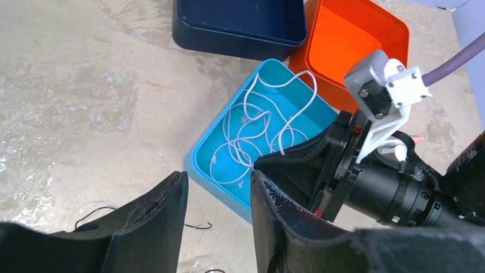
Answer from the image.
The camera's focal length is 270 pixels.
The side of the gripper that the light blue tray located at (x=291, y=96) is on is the right.
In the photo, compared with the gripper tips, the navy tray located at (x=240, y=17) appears higher.
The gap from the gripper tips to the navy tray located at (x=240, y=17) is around 34.1 cm.
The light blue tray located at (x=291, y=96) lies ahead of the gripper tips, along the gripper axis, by 22.7 cm.
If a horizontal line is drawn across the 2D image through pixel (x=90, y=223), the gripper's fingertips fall above it.
